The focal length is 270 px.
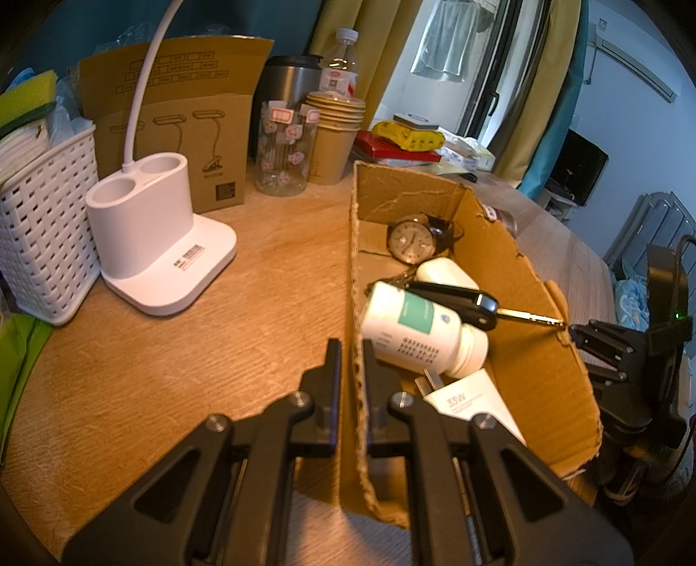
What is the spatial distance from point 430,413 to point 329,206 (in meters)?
0.26

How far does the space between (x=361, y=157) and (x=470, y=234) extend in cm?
26.5

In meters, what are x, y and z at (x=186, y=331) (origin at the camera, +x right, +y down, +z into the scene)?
(-0.101, 0.032, 0.145)

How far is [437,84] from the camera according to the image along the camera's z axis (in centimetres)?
155.3

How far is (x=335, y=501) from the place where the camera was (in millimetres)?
98

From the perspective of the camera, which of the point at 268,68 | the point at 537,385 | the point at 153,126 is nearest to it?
the point at 537,385

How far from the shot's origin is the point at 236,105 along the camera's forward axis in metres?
0.18

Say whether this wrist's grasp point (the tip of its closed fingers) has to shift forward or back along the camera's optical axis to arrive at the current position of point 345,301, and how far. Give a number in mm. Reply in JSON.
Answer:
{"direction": "forward", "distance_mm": 64}

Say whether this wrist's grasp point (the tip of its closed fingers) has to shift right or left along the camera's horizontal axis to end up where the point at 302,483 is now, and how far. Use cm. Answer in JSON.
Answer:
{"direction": "left", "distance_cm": 2.1}

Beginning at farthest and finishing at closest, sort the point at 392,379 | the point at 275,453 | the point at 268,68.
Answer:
the point at 268,68 → the point at 392,379 → the point at 275,453

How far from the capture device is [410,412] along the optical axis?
0.236ft

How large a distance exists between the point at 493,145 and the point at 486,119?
12.6 cm

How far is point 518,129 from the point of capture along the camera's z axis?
853mm

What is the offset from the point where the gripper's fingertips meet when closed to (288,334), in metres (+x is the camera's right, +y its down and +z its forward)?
(-0.036, -0.001, 0.033)

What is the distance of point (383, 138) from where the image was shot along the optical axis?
43.9 centimetres

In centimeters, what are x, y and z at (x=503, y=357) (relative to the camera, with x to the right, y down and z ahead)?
(11.3, 5.4, 16.2)

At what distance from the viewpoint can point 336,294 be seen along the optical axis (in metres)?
0.20

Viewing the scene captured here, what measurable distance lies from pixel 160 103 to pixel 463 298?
0.877 ft

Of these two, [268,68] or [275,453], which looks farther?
[268,68]

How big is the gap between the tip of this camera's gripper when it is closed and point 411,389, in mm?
53

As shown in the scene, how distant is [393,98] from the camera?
200.7 centimetres

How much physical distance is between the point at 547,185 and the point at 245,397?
1411 millimetres

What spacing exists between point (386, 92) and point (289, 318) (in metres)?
2.51

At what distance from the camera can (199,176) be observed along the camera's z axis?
0.21 m

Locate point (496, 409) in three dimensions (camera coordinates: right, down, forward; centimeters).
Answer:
(7.9, 6.7, 11.3)

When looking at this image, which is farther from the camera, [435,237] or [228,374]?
[435,237]

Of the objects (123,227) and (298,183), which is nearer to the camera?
(123,227)
